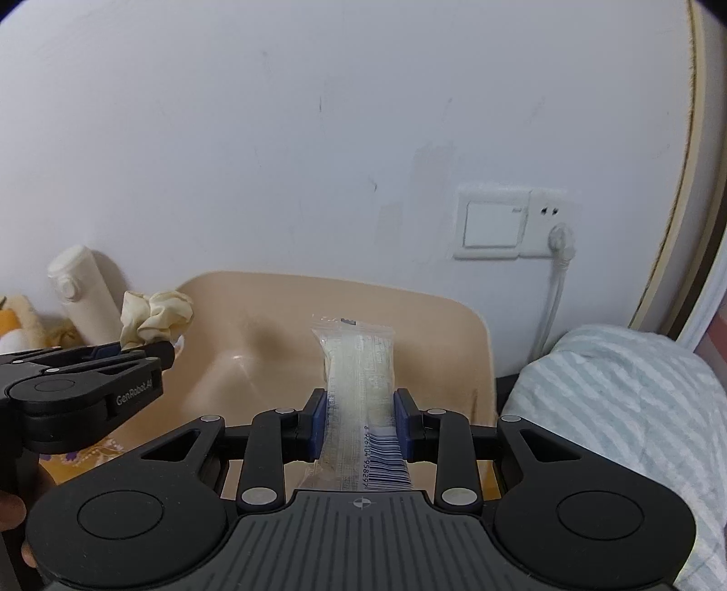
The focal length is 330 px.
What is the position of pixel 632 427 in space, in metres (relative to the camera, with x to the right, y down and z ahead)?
(0.273, 0.108, 0.247)

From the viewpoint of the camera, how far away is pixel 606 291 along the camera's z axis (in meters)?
0.438

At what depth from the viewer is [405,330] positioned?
11.90 inches

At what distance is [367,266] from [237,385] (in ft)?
0.656

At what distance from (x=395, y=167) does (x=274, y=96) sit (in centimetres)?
13.7

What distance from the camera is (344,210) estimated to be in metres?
0.338

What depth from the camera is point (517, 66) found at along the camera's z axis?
24.3cm

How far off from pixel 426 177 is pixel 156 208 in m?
0.290

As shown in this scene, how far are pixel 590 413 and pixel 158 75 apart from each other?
21.52 inches

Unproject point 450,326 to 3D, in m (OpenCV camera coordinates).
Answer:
(0.076, 0.006, 0.278)

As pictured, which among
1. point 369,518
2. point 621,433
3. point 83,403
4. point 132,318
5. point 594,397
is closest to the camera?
point 369,518

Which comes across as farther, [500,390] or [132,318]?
[500,390]

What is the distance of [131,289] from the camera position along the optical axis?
14.36 inches

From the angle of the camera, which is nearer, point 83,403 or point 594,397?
point 83,403

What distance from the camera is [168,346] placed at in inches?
7.86

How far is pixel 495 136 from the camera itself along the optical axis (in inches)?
11.56

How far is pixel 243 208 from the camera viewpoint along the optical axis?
1.060ft
